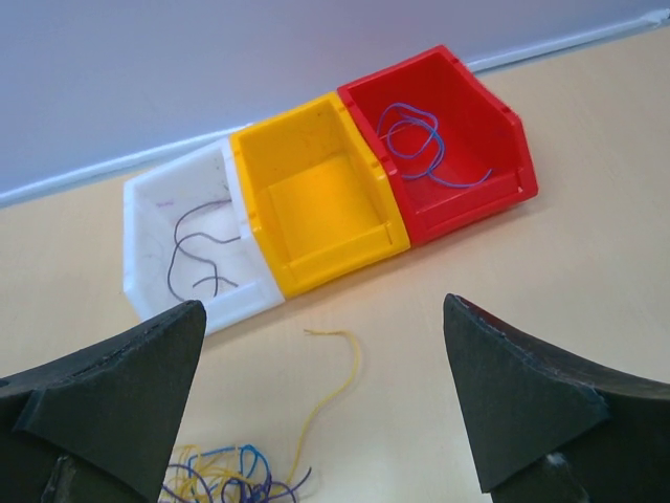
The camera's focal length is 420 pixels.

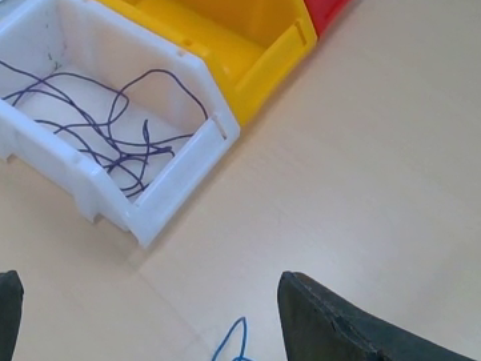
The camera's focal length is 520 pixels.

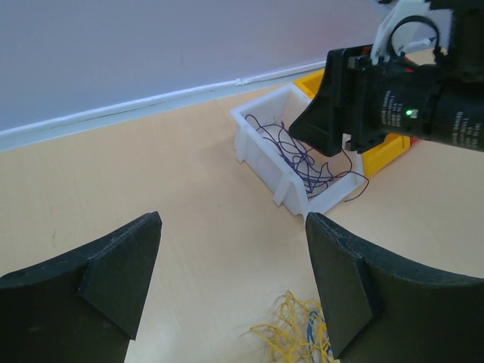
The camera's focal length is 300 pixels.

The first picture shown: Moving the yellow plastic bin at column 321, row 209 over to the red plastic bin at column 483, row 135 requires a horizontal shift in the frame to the right.
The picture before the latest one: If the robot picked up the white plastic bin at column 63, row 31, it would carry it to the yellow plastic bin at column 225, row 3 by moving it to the right in the frame.
